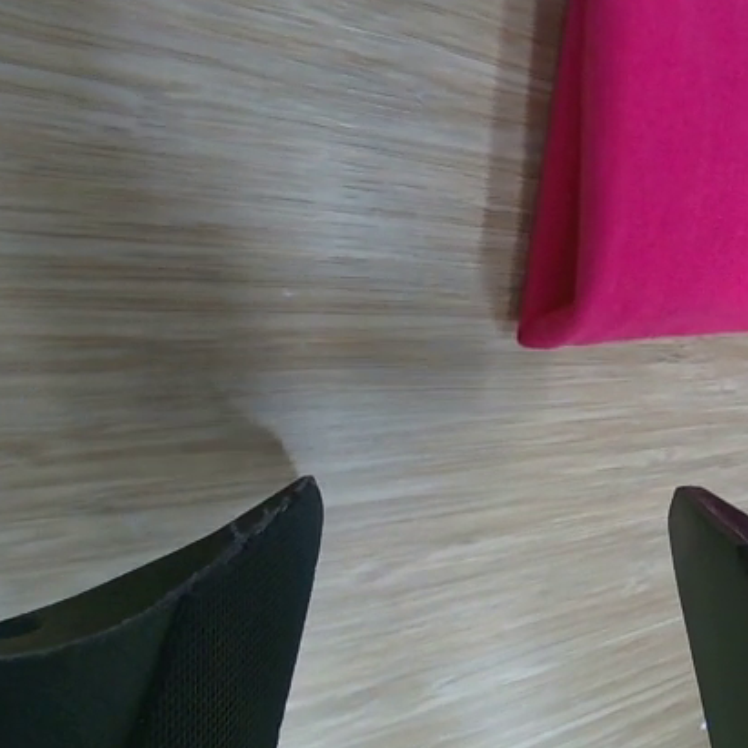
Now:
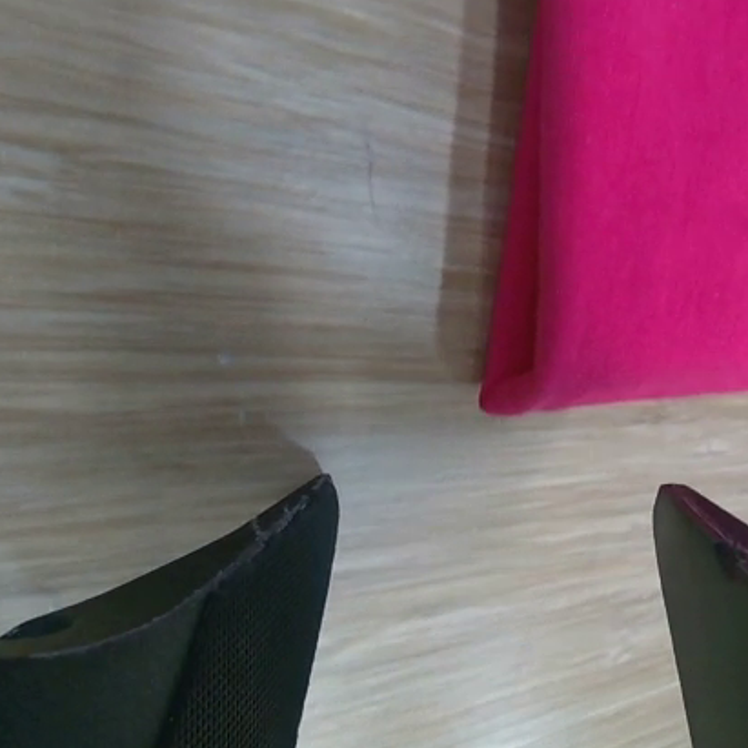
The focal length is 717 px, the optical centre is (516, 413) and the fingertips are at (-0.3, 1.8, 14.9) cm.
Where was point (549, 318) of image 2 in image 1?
[588, 251]
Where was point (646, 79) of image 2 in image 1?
[682, 24]
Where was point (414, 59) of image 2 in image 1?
[463, 4]
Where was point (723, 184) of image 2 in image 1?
[747, 127]
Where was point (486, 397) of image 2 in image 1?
[524, 331]
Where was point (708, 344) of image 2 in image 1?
[731, 281]
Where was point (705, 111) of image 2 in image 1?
[731, 57]
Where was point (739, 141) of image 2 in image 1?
out of view
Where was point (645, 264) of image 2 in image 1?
[677, 203]
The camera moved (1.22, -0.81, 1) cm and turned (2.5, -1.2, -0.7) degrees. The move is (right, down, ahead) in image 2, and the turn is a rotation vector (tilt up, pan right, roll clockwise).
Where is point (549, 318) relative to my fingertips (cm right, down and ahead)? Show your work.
Same point in image 1: (588, 251)
Lens distortion: small
Without the rotation = (588, 251) rotated by (-2.5, 1.2, 0.7) degrees = (604, 284)
Parallax in x = 604 - 549 = 55 px
Pixels from centre = 604 - 516 = 88 px
Depth = (focal length * move right - pixels from centre * move ahead) / parallax = (717 * 1.22 - 88 * 1) / 55 = (874.74 - 88) / 55 = 786.74 / 55 = 14.3 cm
Right of the camera = (x - centre x) * depth / focal length = (549 - 516) * 14.3 / 717 = 0.7 cm
Down from the camera = (y - centre y) * depth / focal length = (318 - 413) * 14.3 / 717 = -1.9 cm
From the fingertips = (right, down, depth) - fingertips = (0.7, -1.9, 14.3) - (-0.3, 1.8, 14.9) = (1.0, -3.7, -0.6) cm
Would closing now pinch that exact spot? no
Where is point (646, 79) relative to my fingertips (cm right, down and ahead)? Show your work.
Same point in image 1: (682, 24)
Lens distortion: small
Without the rotation = (682, 24) rotated by (-2.5, 1.2, 0.7) degrees = (699, 64)
Parallax in x = 699 - 646 = 53 px
Pixels from centre = 699 - 516 = 183 px
Depth = (focal length * move right - pixels from centre * move ahead) / parallax = (717 * 1.22 - 183 * 1) / 53 = (874.74 - 183) / 53 = 691.74 / 53 = 13.1 cm
Right of the camera = (x - centre x) * depth / focal length = (646 - 516) * 13.1 / 717 = 2.4 cm
Down from the camera = (y - centre y) * depth / focal length = (79 - 413) * 13.1 / 717 = -6.1 cm
From the fingertips = (right, down, depth) - fingertips = (2.4, -6.1, 13.1) - (-0.3, 1.8, 14.9) = (2.7, -7.9, -1.8) cm
Would closing now pinch that exact spot? no
